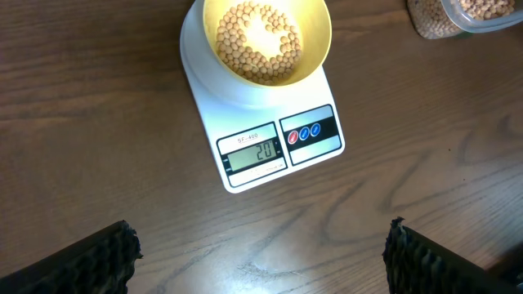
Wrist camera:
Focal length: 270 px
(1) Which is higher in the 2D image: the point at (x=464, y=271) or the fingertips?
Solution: In the 2D image, the fingertips appear higher than the point at (x=464, y=271).
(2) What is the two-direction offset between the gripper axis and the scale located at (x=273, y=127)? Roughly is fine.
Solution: To line the gripper up with the scale located at (x=273, y=127) in its own frame, it should move 1 centimeter right and 4 centimeters down.
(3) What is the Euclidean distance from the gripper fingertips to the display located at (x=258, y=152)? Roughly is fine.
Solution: Around 20 centimeters, I'd say.
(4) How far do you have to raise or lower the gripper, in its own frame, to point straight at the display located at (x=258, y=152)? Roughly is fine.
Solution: The gripper's vertical error to the display located at (x=258, y=152), expressed in its own frame, is 6 centimeters down.
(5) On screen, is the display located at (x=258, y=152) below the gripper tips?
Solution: No.
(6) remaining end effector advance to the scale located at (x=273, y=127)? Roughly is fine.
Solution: Something like 20 centimeters.
